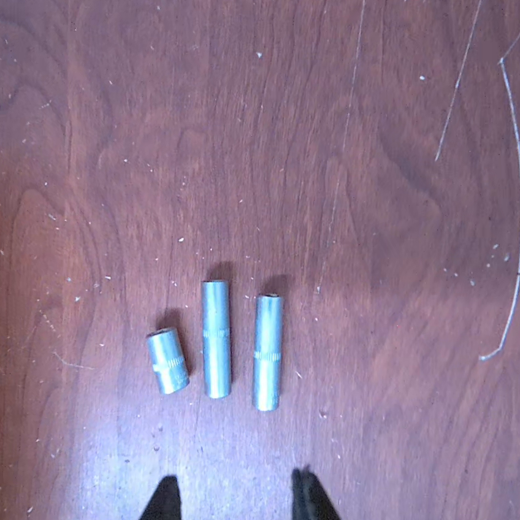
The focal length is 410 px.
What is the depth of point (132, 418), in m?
0.19
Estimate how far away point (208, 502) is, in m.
0.19
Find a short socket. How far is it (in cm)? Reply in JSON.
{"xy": [170, 368], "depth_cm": 17.3}
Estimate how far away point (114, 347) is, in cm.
18.8
